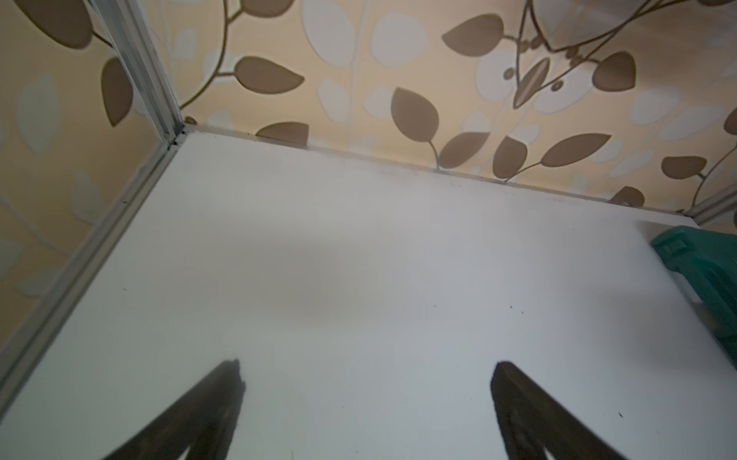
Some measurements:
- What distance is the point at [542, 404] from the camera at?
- Depth: 2.8 in.
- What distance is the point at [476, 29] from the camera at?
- Depth: 14.2 in.
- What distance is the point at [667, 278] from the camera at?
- Depth: 18.2 in.
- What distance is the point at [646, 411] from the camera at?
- Depth: 12.7 in.
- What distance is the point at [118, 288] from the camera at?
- Depth: 11.3 in.
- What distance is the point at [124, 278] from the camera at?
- Depth: 11.6 in.
